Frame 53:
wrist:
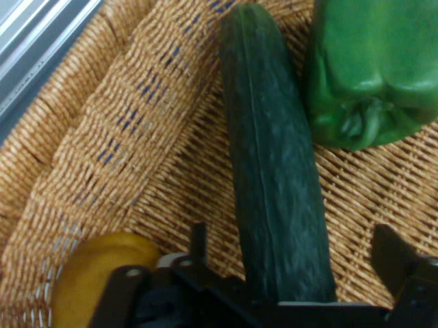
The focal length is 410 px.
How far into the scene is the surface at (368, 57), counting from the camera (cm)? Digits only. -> 19
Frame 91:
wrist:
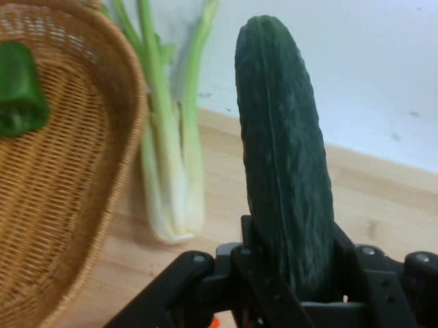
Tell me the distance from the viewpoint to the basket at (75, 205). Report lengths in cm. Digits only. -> 41
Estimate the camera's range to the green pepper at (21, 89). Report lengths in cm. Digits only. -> 38
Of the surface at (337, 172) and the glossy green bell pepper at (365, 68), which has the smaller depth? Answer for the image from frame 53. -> glossy green bell pepper at (365, 68)
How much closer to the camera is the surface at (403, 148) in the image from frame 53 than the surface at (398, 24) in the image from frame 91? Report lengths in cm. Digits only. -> 25
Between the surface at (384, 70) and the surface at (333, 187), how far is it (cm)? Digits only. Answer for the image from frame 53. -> 7
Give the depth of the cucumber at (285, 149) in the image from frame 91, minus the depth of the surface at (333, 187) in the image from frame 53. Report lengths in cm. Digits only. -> -9
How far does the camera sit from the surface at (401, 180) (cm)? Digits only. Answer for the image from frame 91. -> 43
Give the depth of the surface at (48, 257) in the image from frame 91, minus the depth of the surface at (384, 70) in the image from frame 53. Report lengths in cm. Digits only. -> 21
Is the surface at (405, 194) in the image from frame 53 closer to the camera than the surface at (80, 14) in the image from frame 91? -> Yes
